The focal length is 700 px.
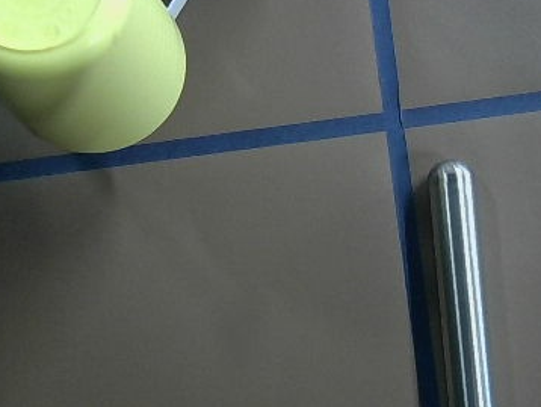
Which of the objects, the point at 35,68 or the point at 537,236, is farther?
the point at 537,236

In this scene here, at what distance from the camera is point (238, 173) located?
36.9 cm

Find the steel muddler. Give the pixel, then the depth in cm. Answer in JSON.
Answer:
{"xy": [467, 371], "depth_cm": 34.1}

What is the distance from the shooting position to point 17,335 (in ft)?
1.249

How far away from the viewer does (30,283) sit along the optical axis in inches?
14.96

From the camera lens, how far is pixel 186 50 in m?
0.372

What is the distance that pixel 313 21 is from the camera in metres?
0.365

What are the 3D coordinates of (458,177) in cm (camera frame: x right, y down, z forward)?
(9.3, -1.3, 34.1)

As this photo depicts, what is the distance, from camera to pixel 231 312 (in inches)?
14.50

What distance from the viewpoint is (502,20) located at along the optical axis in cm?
35.4

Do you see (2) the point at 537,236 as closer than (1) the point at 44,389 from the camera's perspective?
Yes

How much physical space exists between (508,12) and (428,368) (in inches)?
7.40

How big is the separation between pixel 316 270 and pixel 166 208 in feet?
0.275

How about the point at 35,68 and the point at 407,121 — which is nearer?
the point at 35,68

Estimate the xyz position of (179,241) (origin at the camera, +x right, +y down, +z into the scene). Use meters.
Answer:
(-0.047, 0.020, 0.372)

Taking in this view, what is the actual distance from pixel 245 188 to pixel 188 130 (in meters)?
0.042

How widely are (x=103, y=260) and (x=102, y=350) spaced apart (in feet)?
0.153

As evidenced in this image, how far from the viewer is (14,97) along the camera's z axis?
0.793ft
